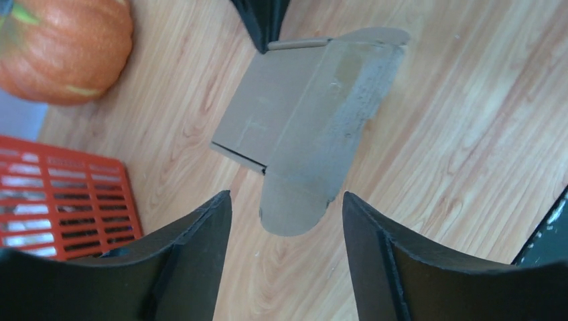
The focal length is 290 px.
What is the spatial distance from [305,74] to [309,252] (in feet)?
0.609

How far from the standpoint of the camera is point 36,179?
308 mm

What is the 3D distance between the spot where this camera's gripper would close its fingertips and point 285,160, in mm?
52

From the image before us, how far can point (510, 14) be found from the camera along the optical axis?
0.244 meters

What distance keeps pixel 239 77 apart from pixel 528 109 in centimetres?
29.2

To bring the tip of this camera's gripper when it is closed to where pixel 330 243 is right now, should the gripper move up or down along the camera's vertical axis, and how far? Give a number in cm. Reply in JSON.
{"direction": "down", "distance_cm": 6.6}

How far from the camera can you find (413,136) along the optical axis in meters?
0.271

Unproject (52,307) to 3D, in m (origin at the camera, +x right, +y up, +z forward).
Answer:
(-0.033, -0.020, 0.040)

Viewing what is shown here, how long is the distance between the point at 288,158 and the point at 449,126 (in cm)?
16.0

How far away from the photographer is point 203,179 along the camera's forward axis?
0.372 metres

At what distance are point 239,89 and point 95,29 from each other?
0.772 feet

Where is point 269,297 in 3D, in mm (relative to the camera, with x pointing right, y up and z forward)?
(-22, -151, 323)

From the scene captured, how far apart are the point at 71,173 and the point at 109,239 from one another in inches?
3.67

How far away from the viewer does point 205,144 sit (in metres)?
0.373

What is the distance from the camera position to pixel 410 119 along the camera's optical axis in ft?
0.895

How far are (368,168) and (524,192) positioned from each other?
0.416 feet

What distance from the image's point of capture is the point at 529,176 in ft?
0.762

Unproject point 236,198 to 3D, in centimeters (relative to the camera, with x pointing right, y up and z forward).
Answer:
(-6.4, -4.2, 34.9)

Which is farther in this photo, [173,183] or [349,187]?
[173,183]

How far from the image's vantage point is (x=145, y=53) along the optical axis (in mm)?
430

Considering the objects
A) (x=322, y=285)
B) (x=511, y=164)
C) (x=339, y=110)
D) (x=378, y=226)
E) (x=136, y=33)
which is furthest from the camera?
(x=136, y=33)

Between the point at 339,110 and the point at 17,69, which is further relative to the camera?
the point at 17,69

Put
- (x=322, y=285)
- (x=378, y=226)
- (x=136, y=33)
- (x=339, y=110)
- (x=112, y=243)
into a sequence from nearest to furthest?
(x=378, y=226) → (x=339, y=110) → (x=322, y=285) → (x=112, y=243) → (x=136, y=33)

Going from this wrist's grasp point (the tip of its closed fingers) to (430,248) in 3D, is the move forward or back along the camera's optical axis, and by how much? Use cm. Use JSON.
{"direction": "back", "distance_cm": 6.9}

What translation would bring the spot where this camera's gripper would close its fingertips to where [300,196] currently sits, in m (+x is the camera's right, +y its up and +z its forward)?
(0.009, -0.004, 0.038)

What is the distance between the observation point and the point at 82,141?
1.586ft

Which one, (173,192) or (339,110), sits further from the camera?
(173,192)
